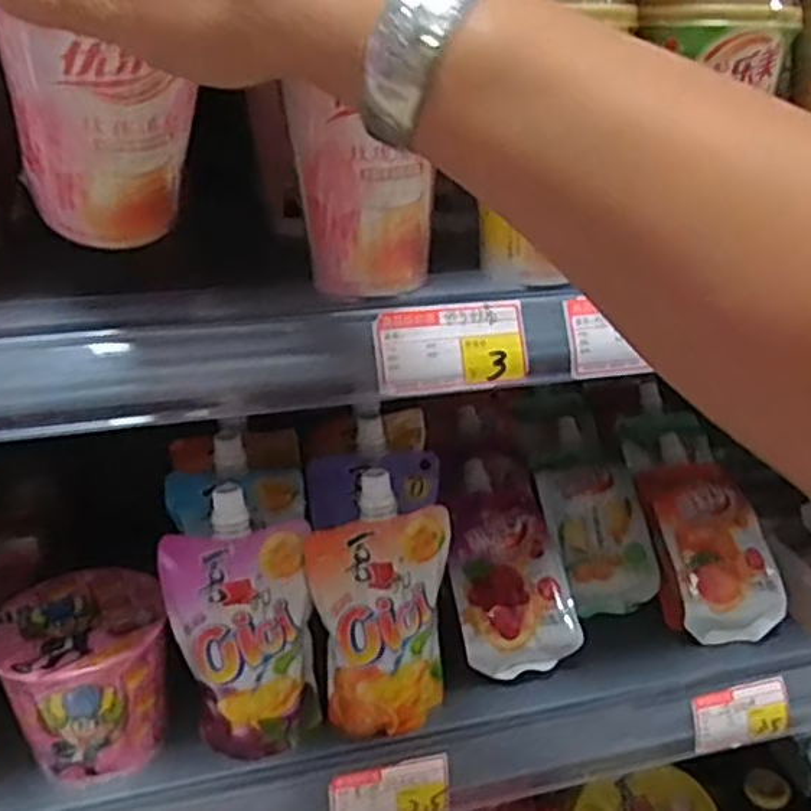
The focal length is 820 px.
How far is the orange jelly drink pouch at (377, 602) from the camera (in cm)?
49.5
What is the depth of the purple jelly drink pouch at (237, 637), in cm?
47.7
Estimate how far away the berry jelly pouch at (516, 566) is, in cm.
59.1
